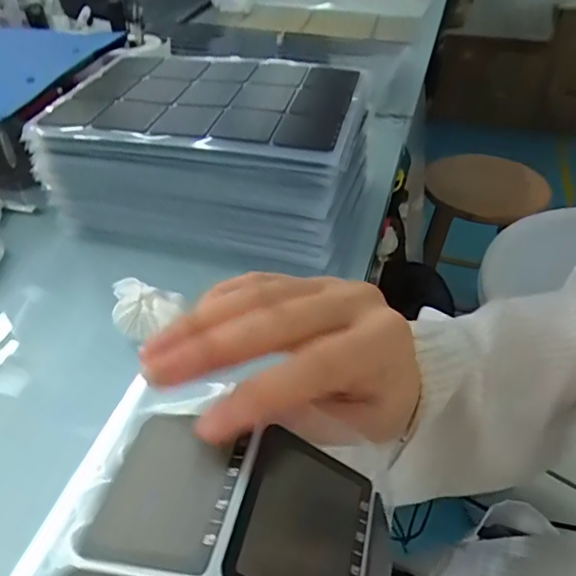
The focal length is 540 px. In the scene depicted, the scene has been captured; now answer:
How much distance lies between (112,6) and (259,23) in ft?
1.89

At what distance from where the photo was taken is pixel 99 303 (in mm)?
567

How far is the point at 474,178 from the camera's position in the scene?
1246 mm

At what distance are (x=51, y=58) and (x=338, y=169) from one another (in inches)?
16.13

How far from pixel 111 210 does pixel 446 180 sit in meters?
0.93

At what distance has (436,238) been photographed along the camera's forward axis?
1323 mm

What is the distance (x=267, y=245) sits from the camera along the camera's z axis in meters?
0.47

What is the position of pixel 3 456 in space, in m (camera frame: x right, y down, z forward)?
(-0.302, 0.180, 0.571)

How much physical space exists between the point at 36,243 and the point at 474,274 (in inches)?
47.14

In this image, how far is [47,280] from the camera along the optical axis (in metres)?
0.54

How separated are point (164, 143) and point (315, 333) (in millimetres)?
294

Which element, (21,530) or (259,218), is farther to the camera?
(21,530)

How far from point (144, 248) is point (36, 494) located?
304 mm

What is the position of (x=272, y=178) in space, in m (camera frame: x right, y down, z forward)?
(-0.012, -0.087, 0.426)

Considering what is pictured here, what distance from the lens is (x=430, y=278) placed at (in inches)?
34.97

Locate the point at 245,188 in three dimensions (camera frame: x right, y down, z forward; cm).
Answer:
(-3.5, -8.1, 44.0)

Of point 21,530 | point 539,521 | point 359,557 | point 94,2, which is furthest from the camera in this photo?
point 94,2

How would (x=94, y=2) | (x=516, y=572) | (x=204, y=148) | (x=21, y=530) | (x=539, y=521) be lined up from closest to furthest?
(x=516, y=572), (x=204, y=148), (x=539, y=521), (x=21, y=530), (x=94, y=2)

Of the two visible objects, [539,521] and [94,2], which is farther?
[94,2]

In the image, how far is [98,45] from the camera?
25.44 inches

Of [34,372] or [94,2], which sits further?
[94,2]

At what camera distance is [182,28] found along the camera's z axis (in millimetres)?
1018

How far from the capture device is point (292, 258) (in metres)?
0.47
